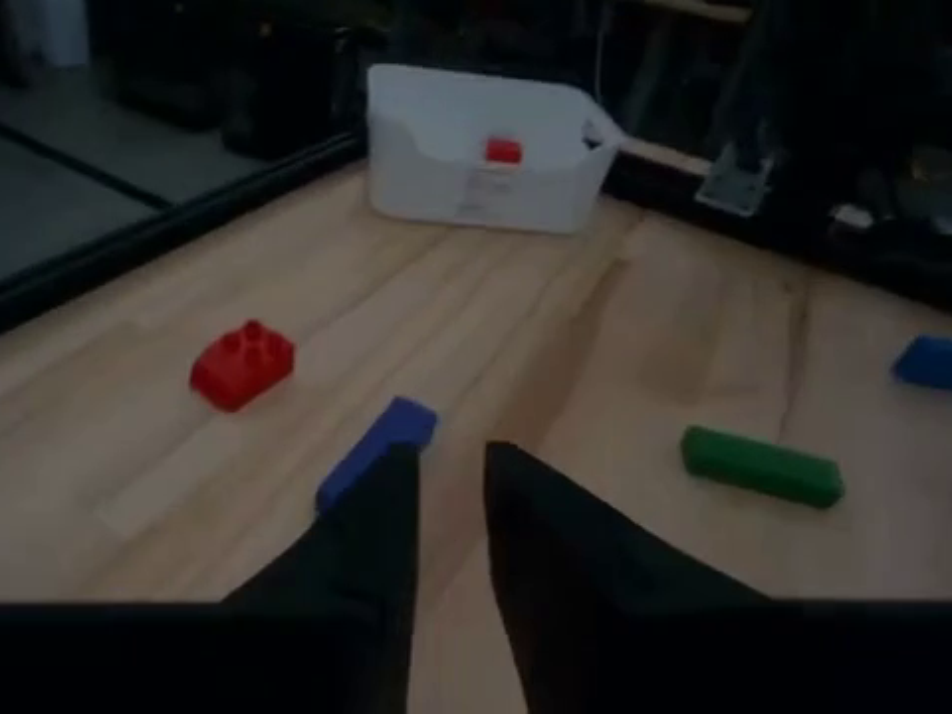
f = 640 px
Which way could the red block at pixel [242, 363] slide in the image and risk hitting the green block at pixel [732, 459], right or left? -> right
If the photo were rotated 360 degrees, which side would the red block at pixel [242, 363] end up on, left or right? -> left
